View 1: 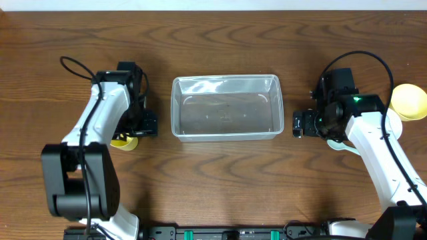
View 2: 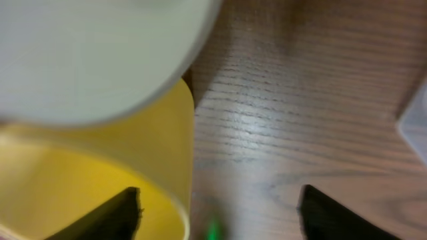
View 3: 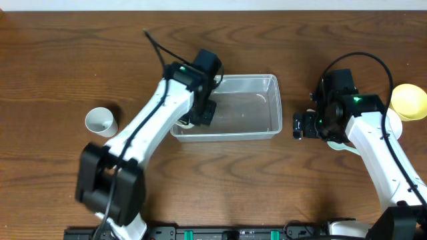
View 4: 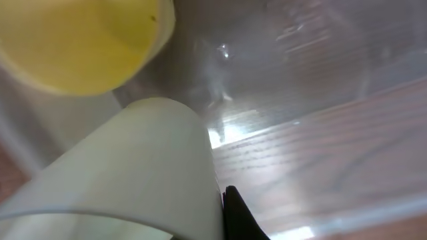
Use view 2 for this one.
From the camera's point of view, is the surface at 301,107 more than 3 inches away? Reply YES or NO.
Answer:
YES
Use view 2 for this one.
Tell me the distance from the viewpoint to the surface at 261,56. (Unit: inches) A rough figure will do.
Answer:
5 inches
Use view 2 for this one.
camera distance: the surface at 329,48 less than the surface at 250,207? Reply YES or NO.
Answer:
YES
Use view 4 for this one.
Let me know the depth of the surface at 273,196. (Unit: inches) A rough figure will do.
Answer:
9 inches
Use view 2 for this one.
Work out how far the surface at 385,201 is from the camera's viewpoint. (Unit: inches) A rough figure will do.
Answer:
7 inches
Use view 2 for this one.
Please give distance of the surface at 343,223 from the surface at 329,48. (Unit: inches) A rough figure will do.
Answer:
4 inches
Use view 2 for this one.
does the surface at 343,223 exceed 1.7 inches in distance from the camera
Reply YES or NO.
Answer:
YES
